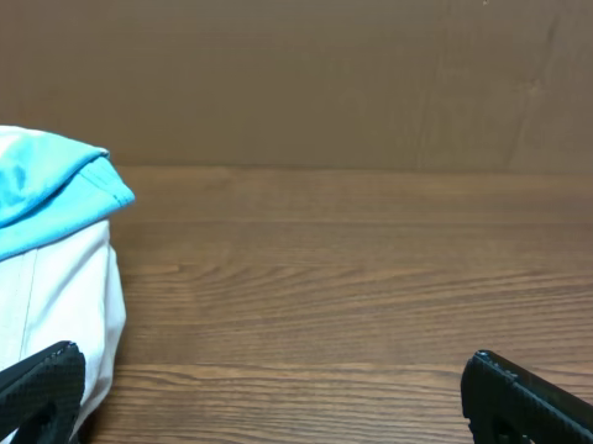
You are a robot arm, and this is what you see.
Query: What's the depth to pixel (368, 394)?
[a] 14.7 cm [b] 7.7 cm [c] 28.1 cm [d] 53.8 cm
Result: c
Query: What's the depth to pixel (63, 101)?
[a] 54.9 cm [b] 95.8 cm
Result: a
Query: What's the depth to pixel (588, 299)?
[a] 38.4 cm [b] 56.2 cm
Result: a
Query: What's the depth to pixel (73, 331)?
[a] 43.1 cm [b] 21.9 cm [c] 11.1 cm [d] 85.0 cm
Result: b
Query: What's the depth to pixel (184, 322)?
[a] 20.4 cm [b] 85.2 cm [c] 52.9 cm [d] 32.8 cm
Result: d
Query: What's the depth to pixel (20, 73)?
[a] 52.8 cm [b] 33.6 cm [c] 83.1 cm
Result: a
